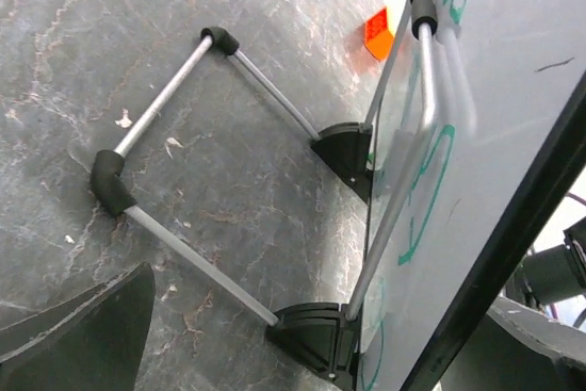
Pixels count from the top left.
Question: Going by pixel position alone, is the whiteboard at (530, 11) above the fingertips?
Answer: Yes.

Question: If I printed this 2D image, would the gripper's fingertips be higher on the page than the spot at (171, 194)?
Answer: No.

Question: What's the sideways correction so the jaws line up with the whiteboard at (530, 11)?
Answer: Right by 1.8 inches.

